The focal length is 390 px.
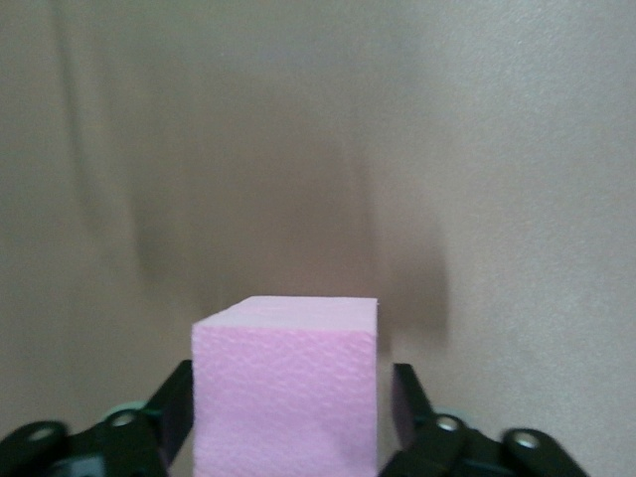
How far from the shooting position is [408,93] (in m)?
0.16

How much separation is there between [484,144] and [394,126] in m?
0.04

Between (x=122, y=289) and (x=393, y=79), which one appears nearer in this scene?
(x=393, y=79)

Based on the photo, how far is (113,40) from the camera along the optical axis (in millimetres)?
198

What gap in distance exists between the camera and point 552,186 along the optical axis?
0.497 feet

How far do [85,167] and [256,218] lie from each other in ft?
0.34

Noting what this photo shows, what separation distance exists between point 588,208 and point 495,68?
66 mm

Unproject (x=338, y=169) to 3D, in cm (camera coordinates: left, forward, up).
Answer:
(-0.8, 17.3, 3.3)

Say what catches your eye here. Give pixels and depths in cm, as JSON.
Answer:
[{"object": "pink block", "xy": [286, 393], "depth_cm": 11.4}]

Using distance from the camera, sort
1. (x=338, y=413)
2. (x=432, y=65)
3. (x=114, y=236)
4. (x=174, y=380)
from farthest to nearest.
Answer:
(x=114, y=236)
(x=432, y=65)
(x=174, y=380)
(x=338, y=413)

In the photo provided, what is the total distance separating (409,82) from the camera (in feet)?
0.53

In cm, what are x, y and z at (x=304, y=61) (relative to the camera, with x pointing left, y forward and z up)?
(0.7, 17.3, 8.2)

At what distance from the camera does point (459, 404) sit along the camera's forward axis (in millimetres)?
168

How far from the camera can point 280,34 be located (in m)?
0.17

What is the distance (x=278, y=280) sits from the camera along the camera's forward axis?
0.609 ft

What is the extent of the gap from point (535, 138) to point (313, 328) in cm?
11.6

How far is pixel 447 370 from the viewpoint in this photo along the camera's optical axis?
0.17 meters

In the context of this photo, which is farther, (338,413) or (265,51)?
(265,51)
